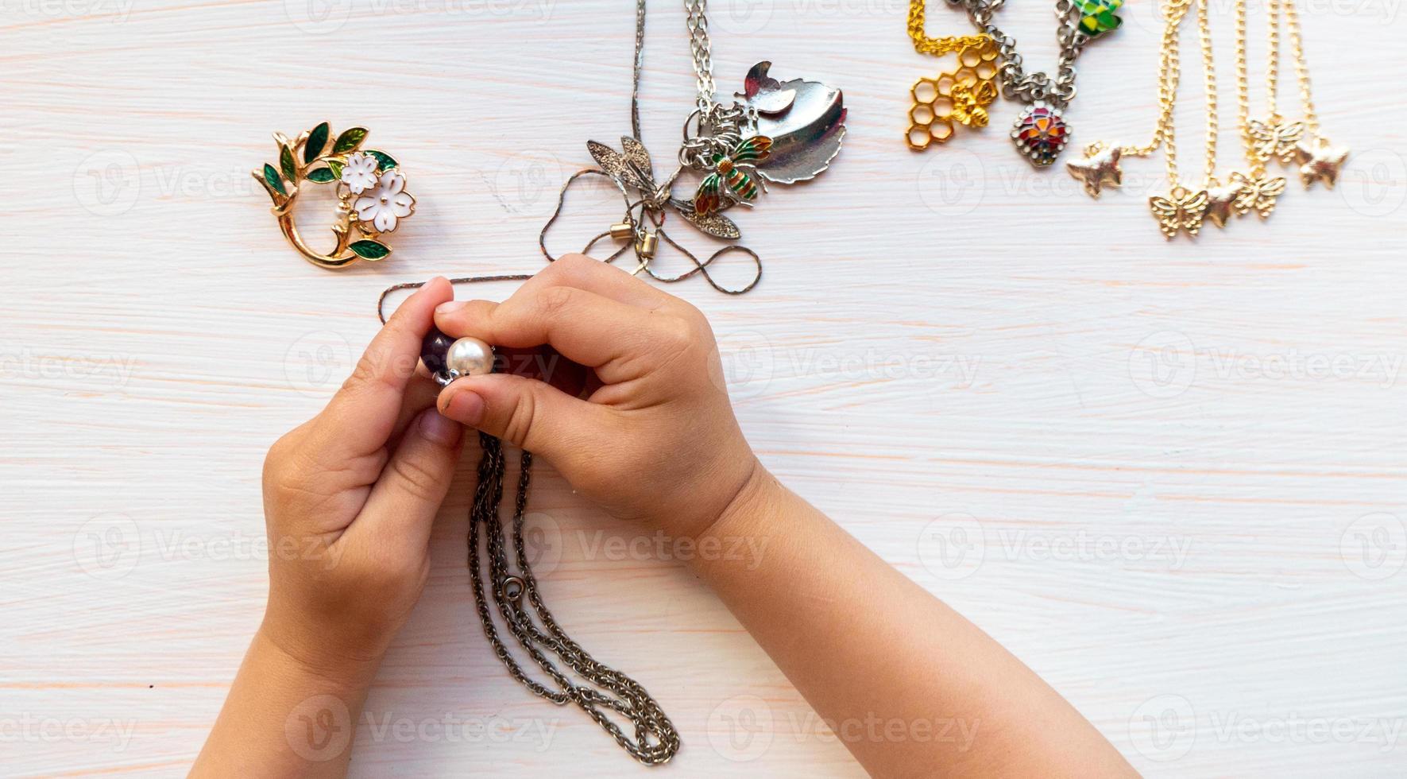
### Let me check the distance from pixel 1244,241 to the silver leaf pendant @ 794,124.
around 14.0 centimetres

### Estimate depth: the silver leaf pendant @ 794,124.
around 29.1 centimetres

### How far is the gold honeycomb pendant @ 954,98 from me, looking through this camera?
around 29.9 centimetres

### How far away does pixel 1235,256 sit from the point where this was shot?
around 30.1 centimetres

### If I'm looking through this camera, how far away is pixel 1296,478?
around 29.6 centimetres

